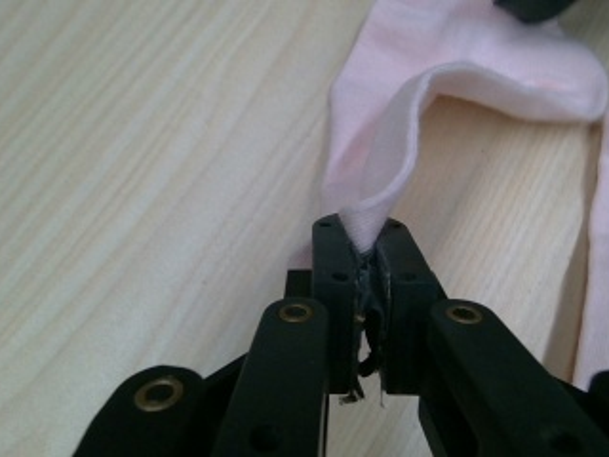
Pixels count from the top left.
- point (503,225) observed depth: 0.143 m
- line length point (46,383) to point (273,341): 0.112 m
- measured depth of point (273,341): 0.067 m
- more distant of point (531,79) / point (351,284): point (531,79)
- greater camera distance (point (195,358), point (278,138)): point (278,138)
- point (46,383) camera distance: 0.139 m
